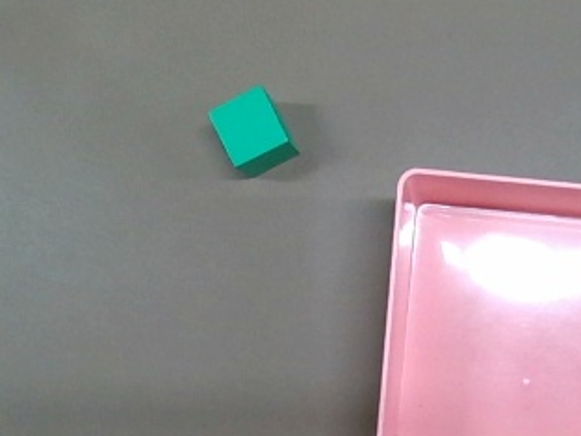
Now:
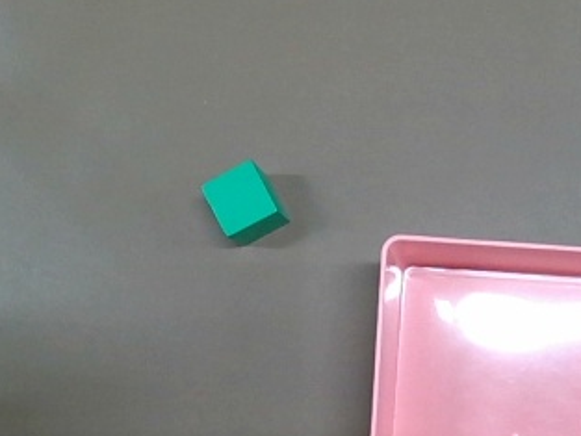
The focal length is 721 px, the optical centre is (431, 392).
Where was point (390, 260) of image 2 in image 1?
[406, 197]
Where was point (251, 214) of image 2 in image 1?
[260, 144]
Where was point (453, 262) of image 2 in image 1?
[470, 199]
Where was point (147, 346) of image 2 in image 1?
[151, 280]
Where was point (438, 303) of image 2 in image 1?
[453, 242]
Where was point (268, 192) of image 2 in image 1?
[278, 121]
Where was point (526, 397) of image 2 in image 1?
[539, 342]
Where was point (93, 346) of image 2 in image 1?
[95, 279]
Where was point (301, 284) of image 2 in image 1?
[311, 220]
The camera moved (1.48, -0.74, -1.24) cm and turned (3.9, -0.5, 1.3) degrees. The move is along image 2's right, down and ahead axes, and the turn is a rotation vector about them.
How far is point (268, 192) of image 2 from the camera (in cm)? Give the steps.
Same point in image 1: (278, 121)
Lens distortion: small
Without the rotation = (278, 121) rotated by (-3.9, 0.5, -1.3) degrees = (283, 179)
Shift in x = 283 - 268 = 15 px
Pixels from centre = 283 - 431 = -148 px
Depth = (focal length * move right - pixels from centre * move ahead) / shift = (721 * 1.48 - (-148) * (-1.24)) / 15 = (1067.08 - 183.52) / 15 = 883.56 / 15 = 58.9 cm
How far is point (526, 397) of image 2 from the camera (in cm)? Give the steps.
Same point in image 1: (539, 342)
Lens distortion: small
Without the rotation = (539, 342) rotated by (-3.9, 0.5, -1.3) degrees = (545, 389)
Shift in x = 545 - 526 = 19 px
Pixels from centre = 545 - 431 = 114 px
Depth = (focal length * move right - pixels from centre * move ahead) / shift = (721 * 1.48 - 114 * (-1.24)) / 19 = (1067.08 - (-141.36)) / 19 = 1208.44 / 19 = 63.6 cm
